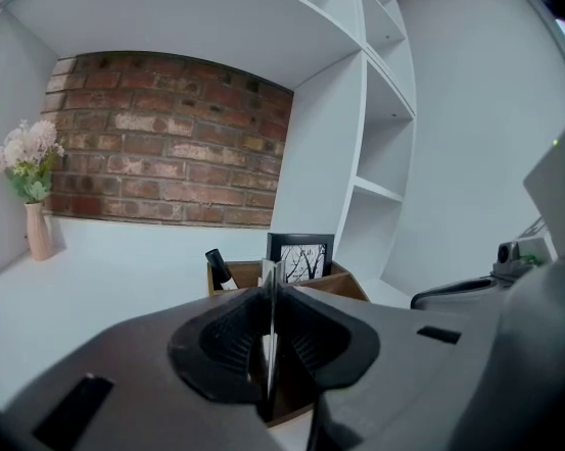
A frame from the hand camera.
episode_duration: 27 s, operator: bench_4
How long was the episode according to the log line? 27 s
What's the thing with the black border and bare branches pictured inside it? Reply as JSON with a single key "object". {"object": "picture frame"}
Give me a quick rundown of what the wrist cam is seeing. The gripper is in the foreground, in front of an open brown box with a dark bottle-like item and a black picture frame at it. Behind that are a white surface and white built-in shelving, with a section of exposed brick. Another piece of equipment is partly visible on the right.
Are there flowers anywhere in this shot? Yes, in a vase on the left
Tell which is farther away: the spot at (286, 206) or the container near (338, 285). The spot at (286, 206).
How far does the point near (218, 268) sit from the container near (338, 285), in mm? 168 mm.
From the camera, how far is the point near (218, 268), in mm? 161 mm.
